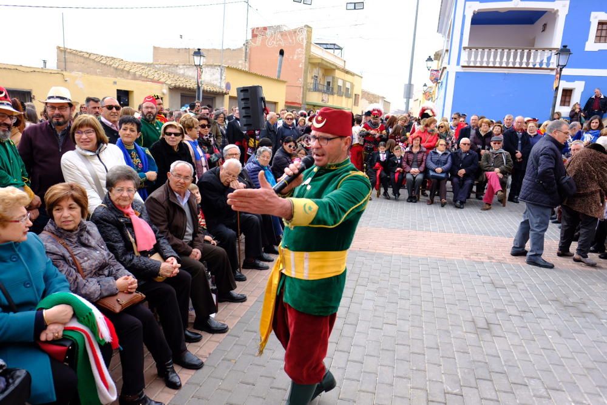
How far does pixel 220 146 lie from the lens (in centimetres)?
926

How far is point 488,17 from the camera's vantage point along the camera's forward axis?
63.8 feet

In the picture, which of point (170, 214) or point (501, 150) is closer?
point (170, 214)

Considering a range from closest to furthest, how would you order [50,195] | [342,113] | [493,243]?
[342,113] < [50,195] < [493,243]

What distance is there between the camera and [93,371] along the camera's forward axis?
2480mm

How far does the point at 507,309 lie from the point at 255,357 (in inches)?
121

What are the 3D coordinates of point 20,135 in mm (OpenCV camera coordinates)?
(-3259, -777, 4617)

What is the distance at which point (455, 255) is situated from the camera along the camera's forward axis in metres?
6.68

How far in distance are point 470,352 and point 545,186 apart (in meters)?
3.28

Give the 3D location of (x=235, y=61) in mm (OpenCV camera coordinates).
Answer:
(-6461, -13443, 38219)

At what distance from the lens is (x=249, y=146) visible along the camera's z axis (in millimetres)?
8953

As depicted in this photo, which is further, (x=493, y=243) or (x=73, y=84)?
(x=73, y=84)

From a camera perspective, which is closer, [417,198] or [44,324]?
[44,324]

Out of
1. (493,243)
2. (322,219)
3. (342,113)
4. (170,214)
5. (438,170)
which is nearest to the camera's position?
(322,219)

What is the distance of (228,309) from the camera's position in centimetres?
452

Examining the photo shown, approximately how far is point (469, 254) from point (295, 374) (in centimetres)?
511

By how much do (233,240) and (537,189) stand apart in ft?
14.9

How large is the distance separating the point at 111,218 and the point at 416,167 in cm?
878

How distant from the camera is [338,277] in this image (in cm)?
250

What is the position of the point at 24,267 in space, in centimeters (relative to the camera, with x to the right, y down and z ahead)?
(-172, 40, 246)

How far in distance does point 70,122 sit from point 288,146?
3.96 meters

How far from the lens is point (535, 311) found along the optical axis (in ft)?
15.6

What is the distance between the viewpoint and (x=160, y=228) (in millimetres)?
4004
